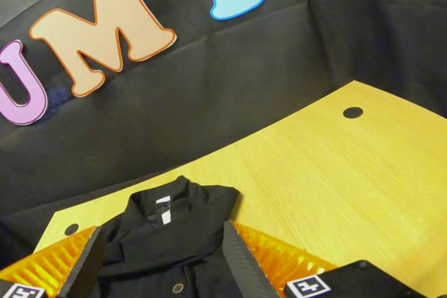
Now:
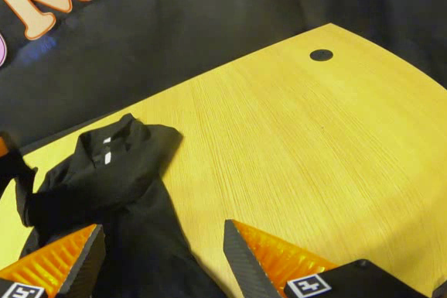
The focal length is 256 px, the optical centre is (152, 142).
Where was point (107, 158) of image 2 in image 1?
[165, 217]
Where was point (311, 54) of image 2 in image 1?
[344, 112]
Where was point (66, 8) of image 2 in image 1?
[117, 67]
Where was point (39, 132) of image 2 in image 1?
[73, 189]
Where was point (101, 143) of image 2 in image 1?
[154, 203]
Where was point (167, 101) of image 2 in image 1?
[217, 163]
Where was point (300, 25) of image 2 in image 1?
[329, 85]
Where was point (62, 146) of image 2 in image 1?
[104, 205]
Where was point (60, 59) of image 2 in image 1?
[106, 117]
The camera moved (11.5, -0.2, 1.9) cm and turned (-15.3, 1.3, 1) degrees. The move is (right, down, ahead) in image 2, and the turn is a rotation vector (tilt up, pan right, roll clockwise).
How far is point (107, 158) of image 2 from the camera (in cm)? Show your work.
In image 1: (165, 217)
Lens distortion: too large to triangulate
Depth ≈ 50.4 cm
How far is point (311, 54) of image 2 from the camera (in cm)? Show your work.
In image 1: (344, 112)
Lens distortion: too large to triangulate
Depth ≈ 45.2 cm
